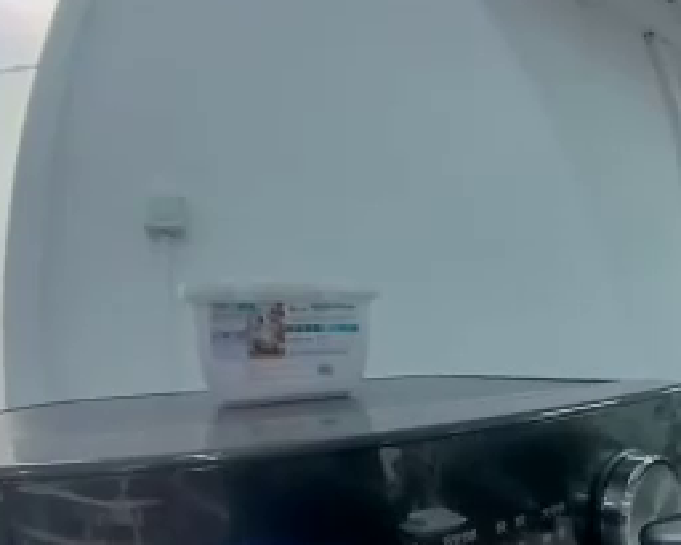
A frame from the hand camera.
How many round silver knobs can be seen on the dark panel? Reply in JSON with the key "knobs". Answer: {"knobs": 1}
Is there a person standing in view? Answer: No, there is nobody standing in view.
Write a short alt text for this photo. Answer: A white plastic tub with a printed label sits on top of an appliance with a dark front panel, against a pale wall.
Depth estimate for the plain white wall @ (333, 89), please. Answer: About 109 centimeters from the camera.
